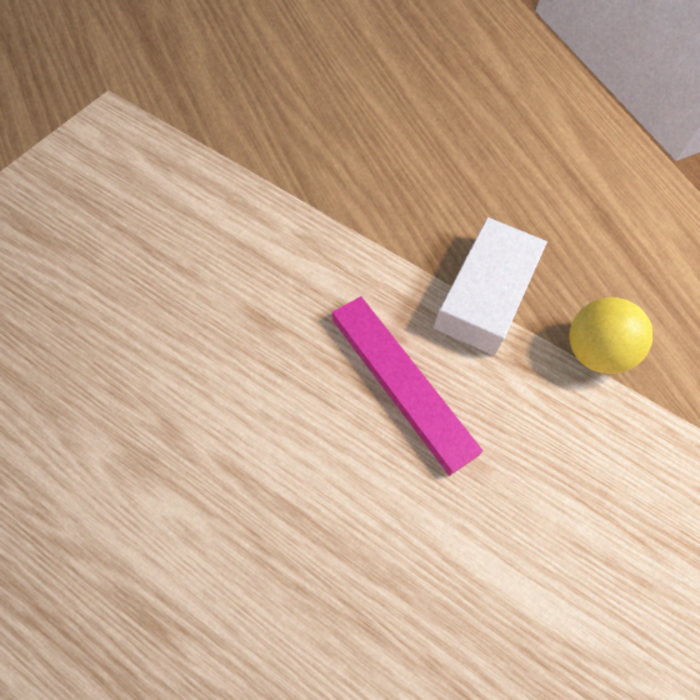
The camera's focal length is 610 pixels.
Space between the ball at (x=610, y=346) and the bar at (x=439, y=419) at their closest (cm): 10.3
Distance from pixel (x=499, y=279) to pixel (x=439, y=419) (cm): 12.2
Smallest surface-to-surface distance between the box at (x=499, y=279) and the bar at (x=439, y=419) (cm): 3.6
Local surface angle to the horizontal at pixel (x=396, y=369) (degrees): 0
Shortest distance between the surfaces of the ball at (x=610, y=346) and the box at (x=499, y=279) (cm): 4.1
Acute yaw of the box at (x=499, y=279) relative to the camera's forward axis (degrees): 22
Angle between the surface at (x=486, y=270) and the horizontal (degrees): 0
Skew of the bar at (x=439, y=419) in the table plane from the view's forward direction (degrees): 39
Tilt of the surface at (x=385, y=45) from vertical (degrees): 90
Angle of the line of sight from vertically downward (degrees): 28
